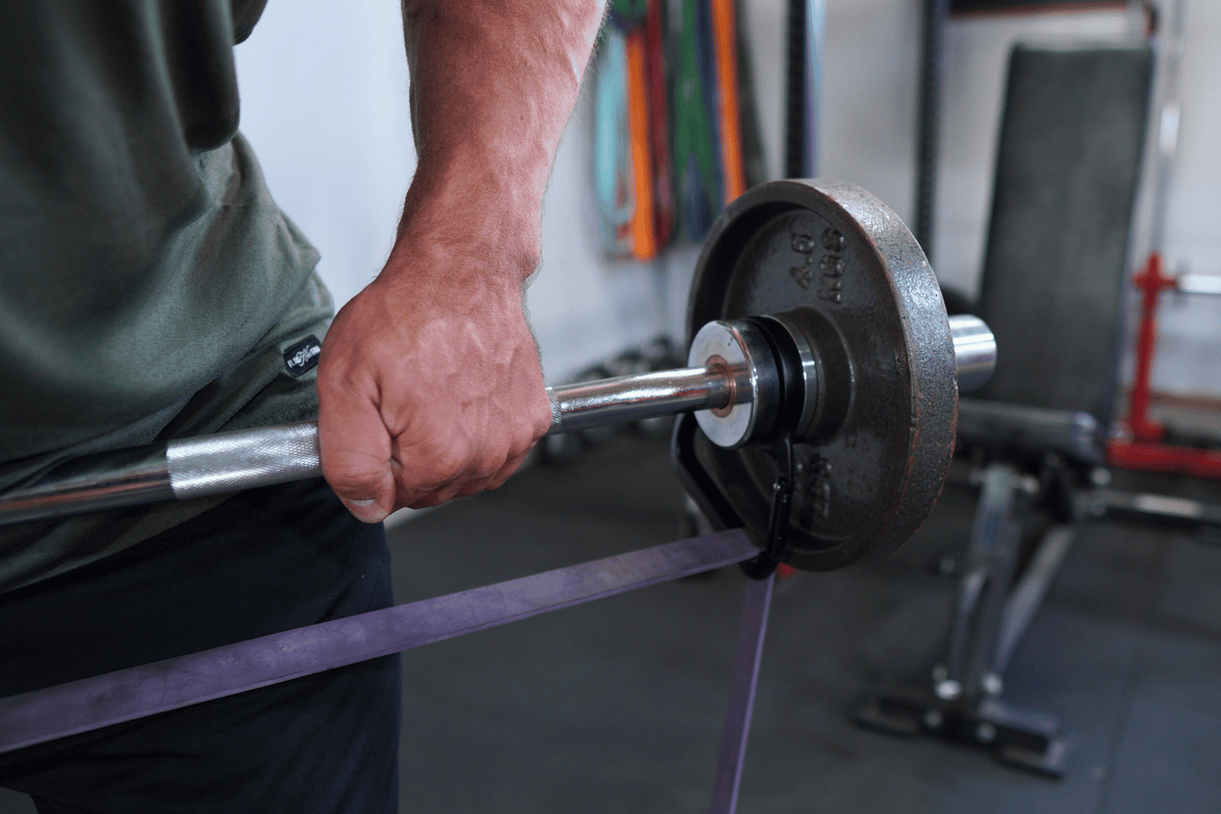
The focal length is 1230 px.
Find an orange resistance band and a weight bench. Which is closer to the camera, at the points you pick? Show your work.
Orange resistance band: pixel (639, 151), depth ≈ 259.7 cm
Weight bench: pixel (1039, 381), depth ≈ 174.6 cm
Comparison: 174.6 < 259.7
Closer to the camera: weight bench
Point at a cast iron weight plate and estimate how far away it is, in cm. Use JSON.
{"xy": [855, 367], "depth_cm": 71.4}
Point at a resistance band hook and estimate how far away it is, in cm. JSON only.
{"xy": [776, 513], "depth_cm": 73.0}
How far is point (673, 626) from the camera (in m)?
1.72
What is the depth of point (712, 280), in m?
0.82
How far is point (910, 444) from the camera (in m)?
0.65
